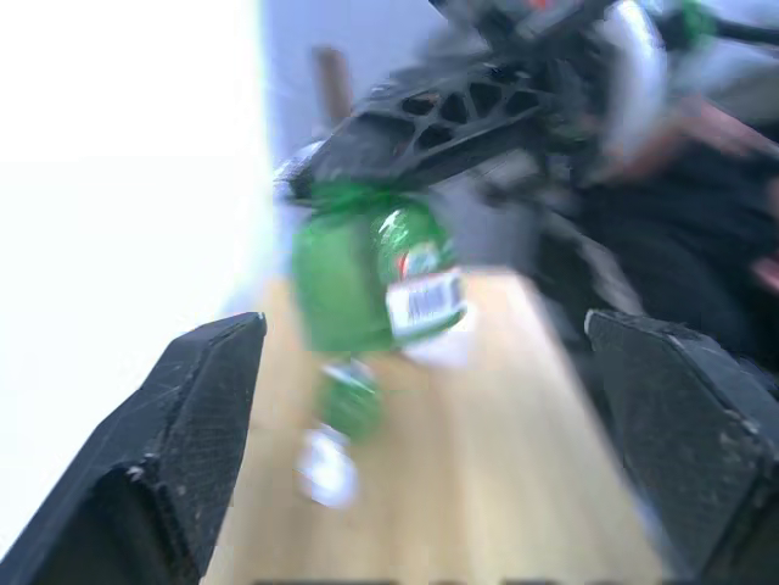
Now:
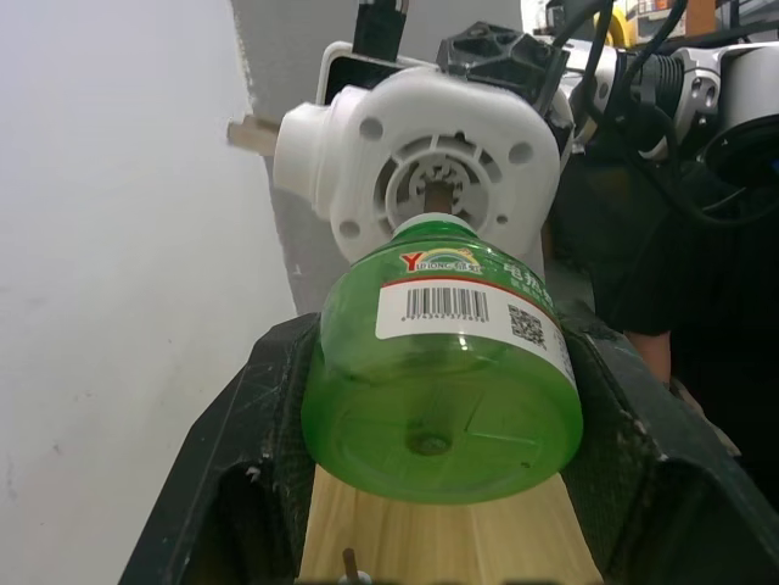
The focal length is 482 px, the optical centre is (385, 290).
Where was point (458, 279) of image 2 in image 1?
moved
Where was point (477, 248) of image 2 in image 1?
moved
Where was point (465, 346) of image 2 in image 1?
moved
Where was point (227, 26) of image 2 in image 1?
out of view
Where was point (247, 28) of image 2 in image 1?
out of view
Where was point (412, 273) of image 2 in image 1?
moved
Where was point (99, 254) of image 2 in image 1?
out of view
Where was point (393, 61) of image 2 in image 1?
out of view
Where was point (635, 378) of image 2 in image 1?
on the gripper
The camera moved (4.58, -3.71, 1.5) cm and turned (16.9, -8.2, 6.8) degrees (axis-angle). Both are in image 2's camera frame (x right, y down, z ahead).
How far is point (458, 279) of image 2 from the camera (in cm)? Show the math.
Match in image 1: it moved, so can't triangulate
Estimated depth ≈ 7.1 cm
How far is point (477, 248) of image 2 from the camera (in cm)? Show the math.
Match in image 1: it moved, so can't triangulate
Estimated depth ≈ 8.0 cm
